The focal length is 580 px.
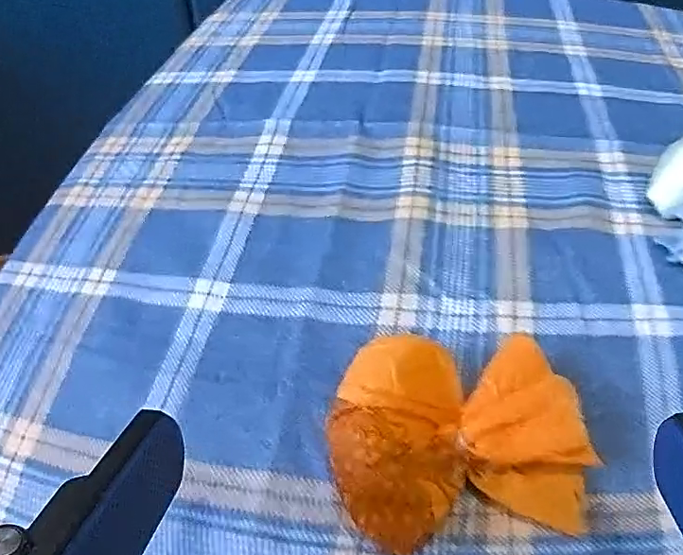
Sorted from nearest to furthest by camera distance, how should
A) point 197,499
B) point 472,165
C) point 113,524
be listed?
point 113,524
point 197,499
point 472,165

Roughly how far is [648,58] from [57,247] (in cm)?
33.2

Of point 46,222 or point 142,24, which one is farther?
point 142,24

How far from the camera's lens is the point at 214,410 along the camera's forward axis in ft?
0.557

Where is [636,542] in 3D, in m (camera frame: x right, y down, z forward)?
(0.073, 0.070, 0.126)

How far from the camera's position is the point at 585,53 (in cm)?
30.1

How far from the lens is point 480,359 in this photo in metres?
0.173

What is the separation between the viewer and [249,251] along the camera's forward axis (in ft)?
0.701

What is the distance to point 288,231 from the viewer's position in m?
0.219

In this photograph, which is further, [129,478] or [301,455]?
[301,455]

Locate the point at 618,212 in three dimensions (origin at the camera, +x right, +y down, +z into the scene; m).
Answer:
(0.107, -0.025, 0.209)

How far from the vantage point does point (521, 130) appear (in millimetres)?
250

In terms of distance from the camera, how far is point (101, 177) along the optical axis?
257 mm

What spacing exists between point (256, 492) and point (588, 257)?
0.447ft

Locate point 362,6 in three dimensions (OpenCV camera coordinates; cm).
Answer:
(1.0, -18.2, 36.3)

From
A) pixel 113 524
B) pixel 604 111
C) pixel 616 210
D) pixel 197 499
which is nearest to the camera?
pixel 113 524

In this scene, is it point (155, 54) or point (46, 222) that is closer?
point (46, 222)

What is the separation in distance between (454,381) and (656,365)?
0.069 metres

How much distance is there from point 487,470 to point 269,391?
0.225 feet

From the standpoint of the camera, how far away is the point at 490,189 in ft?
0.738

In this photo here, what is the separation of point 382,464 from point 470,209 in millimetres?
119

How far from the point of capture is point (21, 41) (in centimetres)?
49.9

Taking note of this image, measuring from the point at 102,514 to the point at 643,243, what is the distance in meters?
0.195
